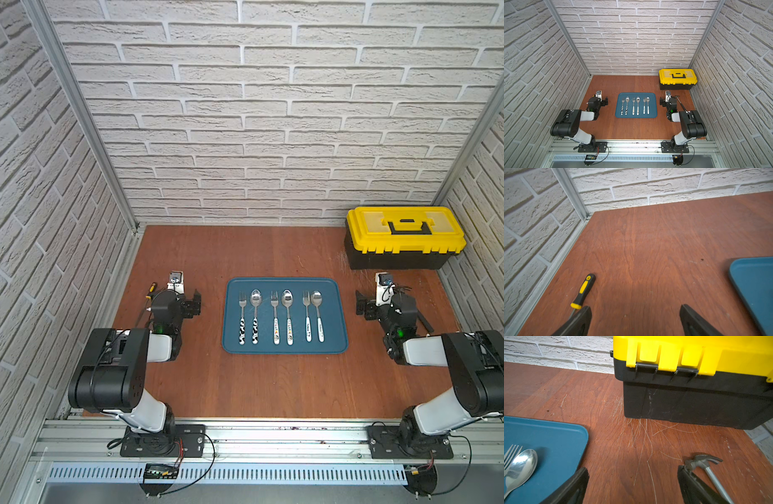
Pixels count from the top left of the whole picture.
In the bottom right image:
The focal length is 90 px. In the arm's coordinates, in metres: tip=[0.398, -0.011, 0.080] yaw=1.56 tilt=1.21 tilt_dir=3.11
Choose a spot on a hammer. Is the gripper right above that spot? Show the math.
Hammer: at (705, 462)
Going straight down, the gripper lands at: (632, 486)
Gap right in the picture ≈ 0.125 m
Gap up in the picture ≈ 0.032 m
Picture right, in the arm's axes = (cos(yaw), sin(yaw)) = (cos(1.56), sin(1.56)) = (0.011, 1.000)
Picture up, in the arm's axes = (-sin(yaw), cos(yaw)) = (-1.000, 0.011)
Move = gap right · picture right + gap up · picture up = 0.125 · (0.011, 1.000) + 0.032 · (-1.000, 0.011) = (-0.031, 0.125) m
Target = tip + move = (0.398, -0.011) + (-0.031, 0.125) = (0.367, 0.114) m
Distance to move = √((-0.031)² + 0.125²) = 0.129 m
Lined up (within 0.02 m)? 0.129 ≥ 0.02, so no
